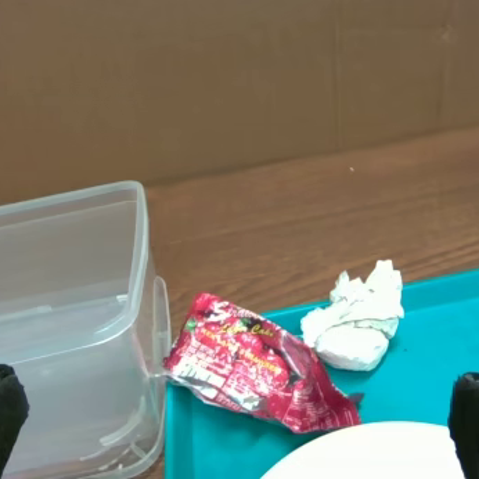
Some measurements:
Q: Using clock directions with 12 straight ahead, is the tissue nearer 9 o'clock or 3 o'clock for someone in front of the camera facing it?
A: 9 o'clock.
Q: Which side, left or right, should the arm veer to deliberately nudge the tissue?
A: Right.
